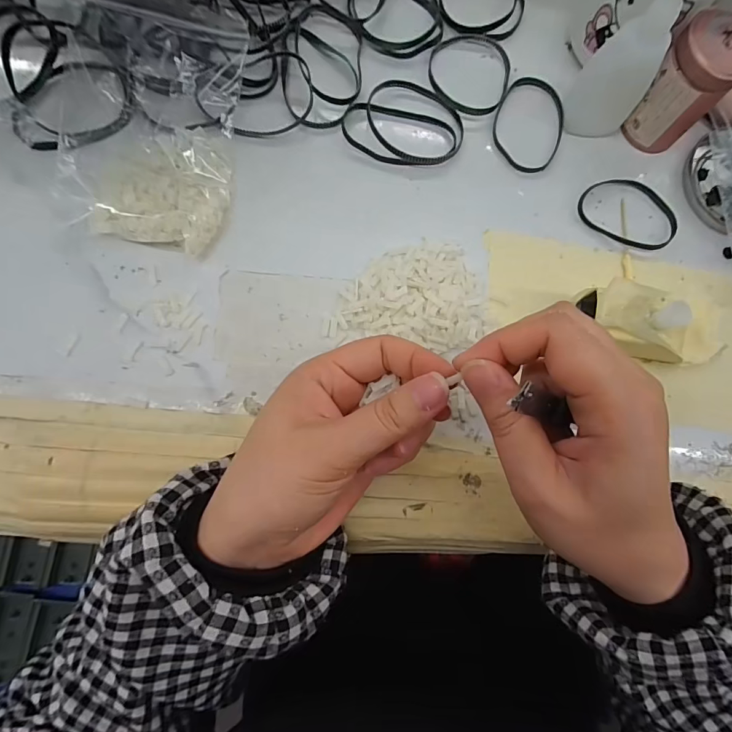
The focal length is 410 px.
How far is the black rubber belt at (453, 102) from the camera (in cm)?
27.5
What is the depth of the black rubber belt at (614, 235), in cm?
27.8
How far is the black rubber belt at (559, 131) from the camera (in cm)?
27.7
